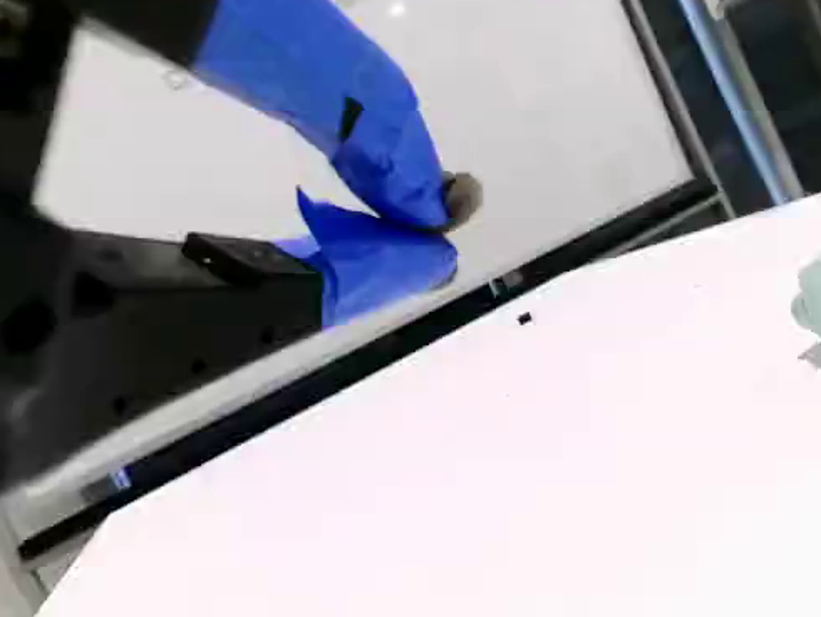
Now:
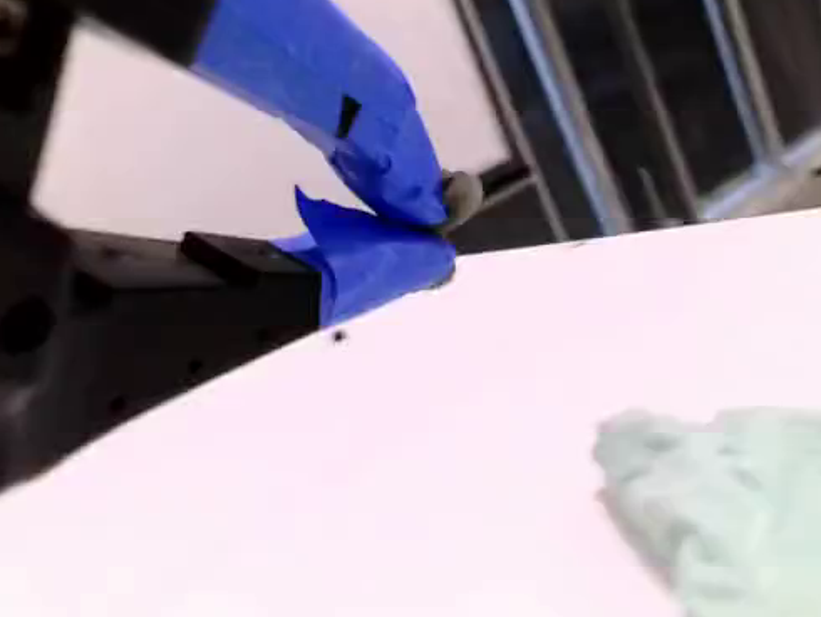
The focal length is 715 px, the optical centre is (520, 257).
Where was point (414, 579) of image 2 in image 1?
[619, 437]
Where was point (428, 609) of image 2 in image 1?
[634, 449]
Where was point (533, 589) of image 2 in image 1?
[748, 422]
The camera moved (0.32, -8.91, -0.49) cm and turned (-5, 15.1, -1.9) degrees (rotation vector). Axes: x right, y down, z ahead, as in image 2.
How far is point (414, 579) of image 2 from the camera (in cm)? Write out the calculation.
Match in image 1: (619, 437)
Lens distortion: too large to triangulate
Depth: about 29.1 cm
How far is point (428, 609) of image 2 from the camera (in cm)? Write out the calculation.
Match in image 1: (634, 449)
Lens distortion: too large to triangulate
Depth: about 26.7 cm
